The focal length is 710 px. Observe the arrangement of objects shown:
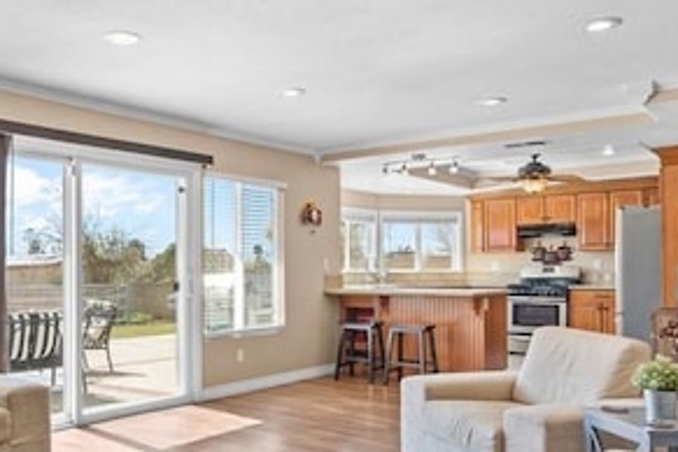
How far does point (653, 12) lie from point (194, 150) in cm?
357

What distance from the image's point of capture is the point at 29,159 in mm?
4675

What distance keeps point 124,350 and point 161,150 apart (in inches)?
64.6

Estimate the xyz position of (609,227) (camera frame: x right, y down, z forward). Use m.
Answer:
(3.25, 0.04, 9.55)

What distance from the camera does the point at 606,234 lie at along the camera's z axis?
957cm

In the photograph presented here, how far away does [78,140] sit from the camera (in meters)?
4.87

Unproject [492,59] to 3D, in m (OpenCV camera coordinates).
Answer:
(0.88, -0.99, 4.53)

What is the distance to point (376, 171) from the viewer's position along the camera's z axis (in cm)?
864

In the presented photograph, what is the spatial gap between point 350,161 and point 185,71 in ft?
11.0

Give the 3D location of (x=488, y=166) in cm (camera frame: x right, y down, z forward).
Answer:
(174, -71, 919)

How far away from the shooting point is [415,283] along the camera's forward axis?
10763mm

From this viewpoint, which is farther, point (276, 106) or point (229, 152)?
point (229, 152)

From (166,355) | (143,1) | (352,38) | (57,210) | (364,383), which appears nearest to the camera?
(143,1)

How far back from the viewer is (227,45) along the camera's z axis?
13.1 ft

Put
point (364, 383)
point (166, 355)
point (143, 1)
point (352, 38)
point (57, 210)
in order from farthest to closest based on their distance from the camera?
point (364, 383) > point (166, 355) > point (57, 210) > point (352, 38) > point (143, 1)

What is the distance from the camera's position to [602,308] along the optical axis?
8.70 meters

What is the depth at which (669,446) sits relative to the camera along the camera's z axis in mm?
3052

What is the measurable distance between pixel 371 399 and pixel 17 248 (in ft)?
10.9

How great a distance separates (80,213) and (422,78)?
2.57 metres

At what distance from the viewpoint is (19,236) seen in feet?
15.1

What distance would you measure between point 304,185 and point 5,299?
3.74 meters

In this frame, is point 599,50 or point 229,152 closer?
point 599,50

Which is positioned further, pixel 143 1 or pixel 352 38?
pixel 352 38
